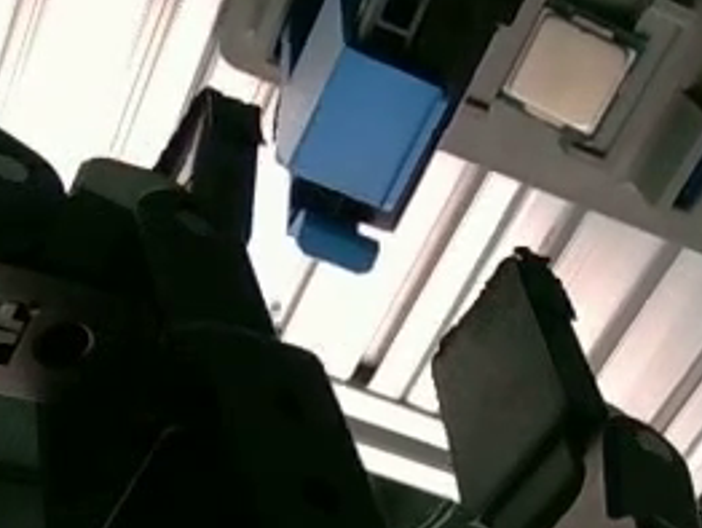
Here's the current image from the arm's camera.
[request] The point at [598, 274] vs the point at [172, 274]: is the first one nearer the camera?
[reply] No
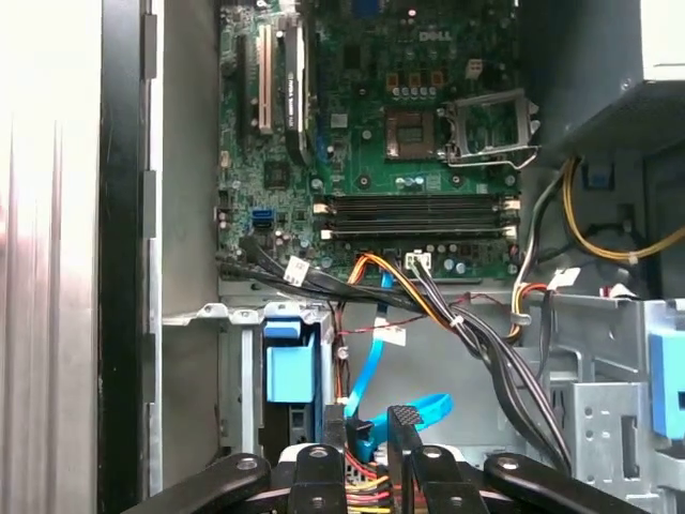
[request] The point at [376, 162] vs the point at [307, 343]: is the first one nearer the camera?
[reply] No
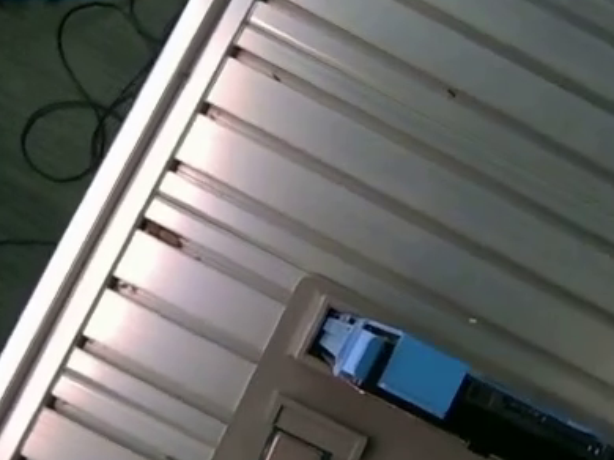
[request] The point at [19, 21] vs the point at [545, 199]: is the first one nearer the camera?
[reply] No
